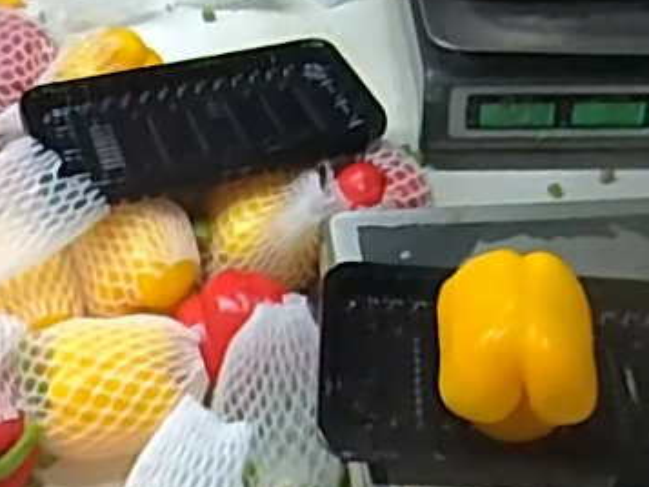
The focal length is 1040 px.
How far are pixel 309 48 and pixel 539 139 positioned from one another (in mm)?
204

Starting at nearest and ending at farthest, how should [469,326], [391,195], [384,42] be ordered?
[469,326], [391,195], [384,42]

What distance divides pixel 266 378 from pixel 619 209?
0.271m

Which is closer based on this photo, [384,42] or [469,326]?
[469,326]

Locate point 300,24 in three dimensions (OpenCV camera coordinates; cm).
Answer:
(-2.4, -22.1, 103.0)

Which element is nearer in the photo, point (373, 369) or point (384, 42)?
point (373, 369)

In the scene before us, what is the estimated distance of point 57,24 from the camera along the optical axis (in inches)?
37.09

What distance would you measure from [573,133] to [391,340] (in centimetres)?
32.7

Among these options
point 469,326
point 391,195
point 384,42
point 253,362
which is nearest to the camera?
point 469,326

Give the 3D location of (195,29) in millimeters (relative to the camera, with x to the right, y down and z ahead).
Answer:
(-127, -210, 1008)

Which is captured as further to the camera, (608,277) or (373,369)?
(608,277)

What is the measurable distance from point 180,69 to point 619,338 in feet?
1.294

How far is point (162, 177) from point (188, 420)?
18.4 cm

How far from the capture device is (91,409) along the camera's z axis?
0.633m

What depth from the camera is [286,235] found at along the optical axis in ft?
2.335

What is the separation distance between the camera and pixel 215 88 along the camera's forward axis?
79.6 cm

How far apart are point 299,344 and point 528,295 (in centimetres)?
14.8

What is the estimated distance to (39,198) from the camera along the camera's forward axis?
67.1cm

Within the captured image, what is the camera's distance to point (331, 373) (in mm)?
589

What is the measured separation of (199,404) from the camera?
64.8 centimetres

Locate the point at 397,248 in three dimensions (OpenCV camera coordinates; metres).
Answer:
(0.047, 0.002, 0.672)

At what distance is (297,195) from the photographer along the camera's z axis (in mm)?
721

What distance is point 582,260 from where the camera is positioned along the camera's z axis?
68.3cm
